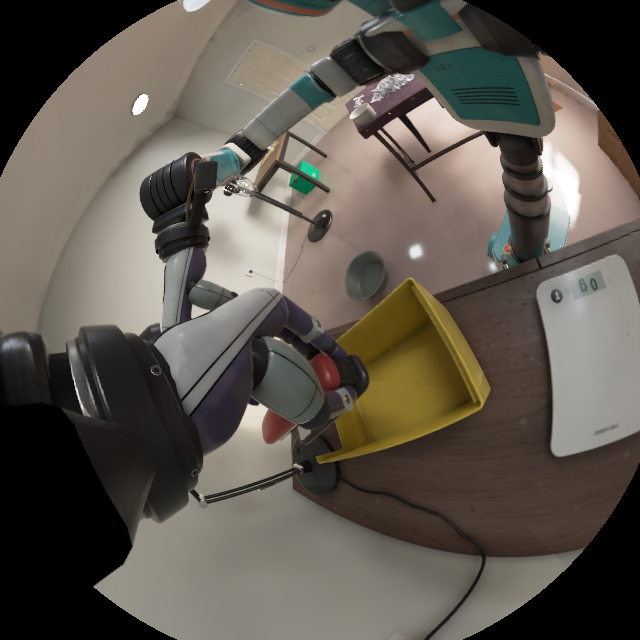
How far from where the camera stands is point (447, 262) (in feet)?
3.344

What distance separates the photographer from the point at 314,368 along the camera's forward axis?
0.528ft

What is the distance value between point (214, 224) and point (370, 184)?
5.870 feet

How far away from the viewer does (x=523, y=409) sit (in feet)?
0.525

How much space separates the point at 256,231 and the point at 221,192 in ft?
2.561

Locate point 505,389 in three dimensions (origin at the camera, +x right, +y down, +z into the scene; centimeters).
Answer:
(24.1, 9.0, 18.8)

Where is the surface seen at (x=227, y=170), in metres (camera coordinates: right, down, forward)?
(-0.153, -0.247, 0.264)

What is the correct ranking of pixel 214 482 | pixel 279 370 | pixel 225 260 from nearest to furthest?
pixel 279 370, pixel 214 482, pixel 225 260

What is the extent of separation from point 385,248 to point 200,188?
145.5 centimetres

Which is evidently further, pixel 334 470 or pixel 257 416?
pixel 257 416

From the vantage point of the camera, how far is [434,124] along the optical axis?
3.574 ft

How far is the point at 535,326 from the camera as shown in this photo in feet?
0.555

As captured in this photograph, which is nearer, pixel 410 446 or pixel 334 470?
pixel 410 446

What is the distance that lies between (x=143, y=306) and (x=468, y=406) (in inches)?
86.67

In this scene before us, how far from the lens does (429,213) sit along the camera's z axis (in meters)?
1.140

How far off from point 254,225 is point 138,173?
1.840m

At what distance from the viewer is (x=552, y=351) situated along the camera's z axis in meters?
0.136

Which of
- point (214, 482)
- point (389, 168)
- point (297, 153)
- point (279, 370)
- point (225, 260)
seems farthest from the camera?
point (297, 153)

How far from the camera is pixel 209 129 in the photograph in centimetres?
226.1

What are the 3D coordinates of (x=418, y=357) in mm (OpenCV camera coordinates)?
(154, 58, 302)

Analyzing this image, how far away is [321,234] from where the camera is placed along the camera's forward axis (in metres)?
2.037

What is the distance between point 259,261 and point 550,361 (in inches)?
102.83

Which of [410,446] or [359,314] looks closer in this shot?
[410,446]
